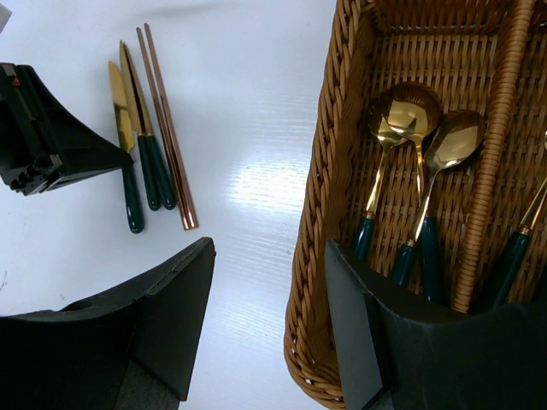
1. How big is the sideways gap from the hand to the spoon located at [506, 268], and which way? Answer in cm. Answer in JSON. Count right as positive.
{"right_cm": 15.2}
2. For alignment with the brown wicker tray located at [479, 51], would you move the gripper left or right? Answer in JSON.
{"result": "right"}
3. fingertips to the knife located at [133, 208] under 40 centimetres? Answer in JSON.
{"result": true}
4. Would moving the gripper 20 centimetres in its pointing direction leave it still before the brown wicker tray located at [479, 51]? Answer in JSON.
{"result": false}
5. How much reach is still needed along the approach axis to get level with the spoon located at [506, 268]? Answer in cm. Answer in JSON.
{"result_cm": 2.5}
